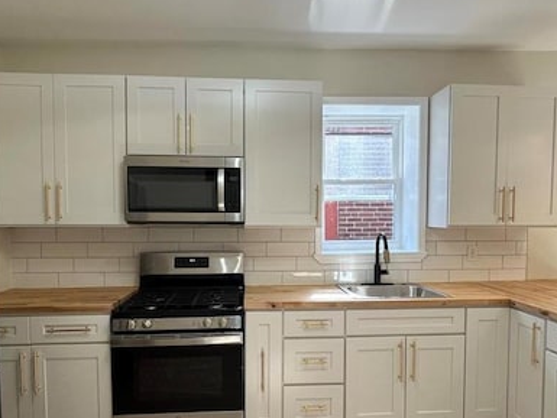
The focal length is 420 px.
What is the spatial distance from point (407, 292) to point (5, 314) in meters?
2.49

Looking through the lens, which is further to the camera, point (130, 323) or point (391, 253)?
point (391, 253)

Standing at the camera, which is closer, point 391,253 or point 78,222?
point 78,222

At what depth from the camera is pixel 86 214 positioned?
2550mm

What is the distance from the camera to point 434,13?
2.46 meters

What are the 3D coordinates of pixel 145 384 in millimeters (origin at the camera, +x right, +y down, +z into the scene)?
(-739, 975, 2242)

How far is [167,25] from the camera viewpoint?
2.56 m

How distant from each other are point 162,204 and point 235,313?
0.80m

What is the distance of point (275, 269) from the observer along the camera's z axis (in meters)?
2.94

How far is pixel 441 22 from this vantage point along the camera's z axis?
2577 mm

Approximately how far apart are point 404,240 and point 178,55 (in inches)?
81.5

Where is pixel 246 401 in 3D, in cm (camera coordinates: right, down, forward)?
(-19, 112, 235)

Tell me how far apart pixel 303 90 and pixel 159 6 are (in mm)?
944

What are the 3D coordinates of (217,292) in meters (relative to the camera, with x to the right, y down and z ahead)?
(-0.39, 0.55, 2.65)

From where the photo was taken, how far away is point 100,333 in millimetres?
2260

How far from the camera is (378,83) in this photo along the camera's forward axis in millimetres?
3041

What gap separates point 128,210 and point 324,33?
5.43 feet

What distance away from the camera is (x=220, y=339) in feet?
7.47

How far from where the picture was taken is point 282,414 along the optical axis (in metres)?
2.37

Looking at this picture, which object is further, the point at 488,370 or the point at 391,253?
the point at 391,253

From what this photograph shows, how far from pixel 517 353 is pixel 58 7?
3232 mm
